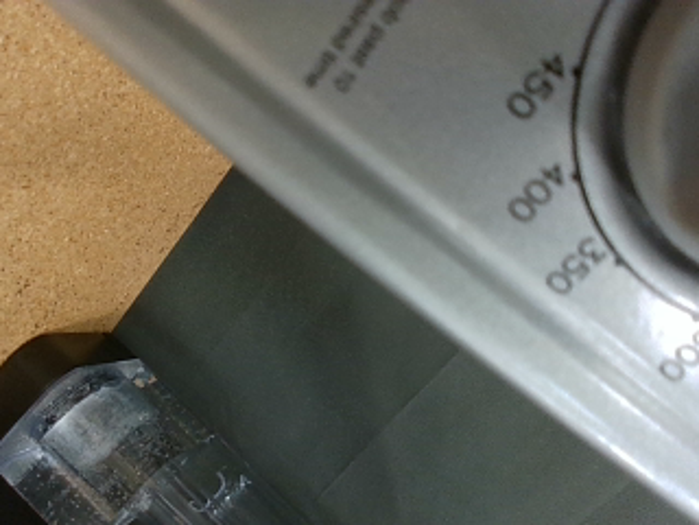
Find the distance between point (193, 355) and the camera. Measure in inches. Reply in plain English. From the viewpoint of this photo, point (193, 355) is 19.6 in away.
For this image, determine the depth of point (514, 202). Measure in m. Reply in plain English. Looking through the camera, point (514, 202) is about 0.064 m away.
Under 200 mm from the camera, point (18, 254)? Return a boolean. false
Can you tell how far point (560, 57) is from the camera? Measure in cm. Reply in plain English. The camera is separated from point (560, 57) by 6.0 cm.
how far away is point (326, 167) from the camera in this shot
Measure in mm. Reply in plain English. From the lens, point (326, 167) is about 67 mm away.
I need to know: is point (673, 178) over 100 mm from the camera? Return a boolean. false
